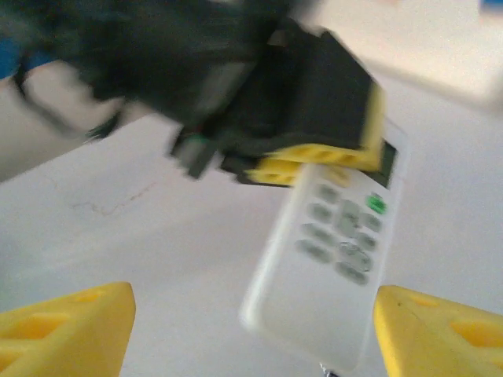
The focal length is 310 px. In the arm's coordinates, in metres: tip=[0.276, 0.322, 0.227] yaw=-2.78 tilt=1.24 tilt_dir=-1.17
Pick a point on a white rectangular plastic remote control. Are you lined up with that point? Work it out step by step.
White rectangular plastic remote control: pixel (310, 298)
Going straight down, the gripper lands at: (262, 327)
Offset right in the image ~ 0.019 m
Offset up in the image ~ 0.012 m
Image right, in the arm's axes = (cos(yaw), sin(yaw)) = (cos(-2.78), sin(-2.78)) = (-0.935, -0.354)
Image up, in the arm's axes = (-sin(yaw), cos(yaw)) = (0.354, -0.935)
Move = offset right * image right + offset up * image up = 0.019 * (-0.935, -0.354) + 0.012 * (0.354, -0.935) = (-0.014, -0.018) m
New position = tip + move = (0.276, 0.322) + (-0.014, -0.018) = (0.262, 0.304) m
Distance to move = sqrt((-0.014)**2 + (-0.018)**2) = 0.023 m
Lined up (within 0.02 m)? 0.023 >= 0.02, so no
